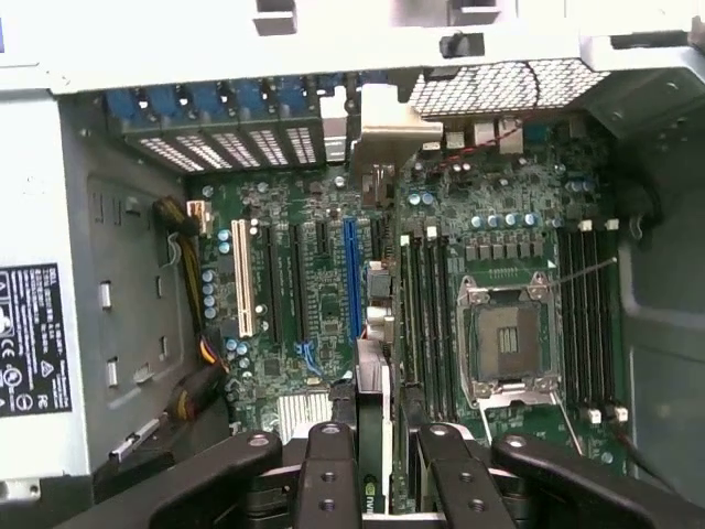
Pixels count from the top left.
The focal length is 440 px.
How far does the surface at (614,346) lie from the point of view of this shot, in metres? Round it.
About 0.34 m.
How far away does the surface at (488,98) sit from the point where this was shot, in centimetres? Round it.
It's about 27 cm away.
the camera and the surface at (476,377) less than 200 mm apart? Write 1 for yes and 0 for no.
0
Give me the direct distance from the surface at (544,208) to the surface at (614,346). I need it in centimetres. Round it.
Best guess: 12 cm.
